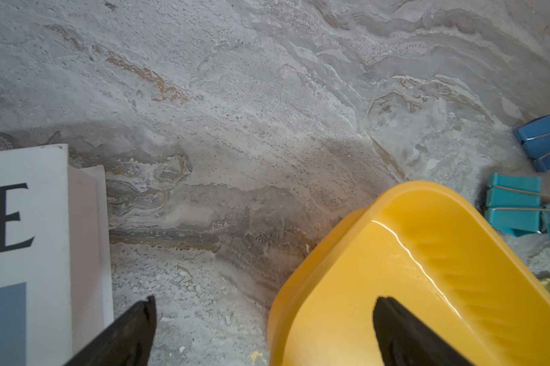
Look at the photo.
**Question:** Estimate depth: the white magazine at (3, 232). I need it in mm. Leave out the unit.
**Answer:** 115

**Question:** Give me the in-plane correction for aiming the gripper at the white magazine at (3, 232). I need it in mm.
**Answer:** left: 131; up: 11

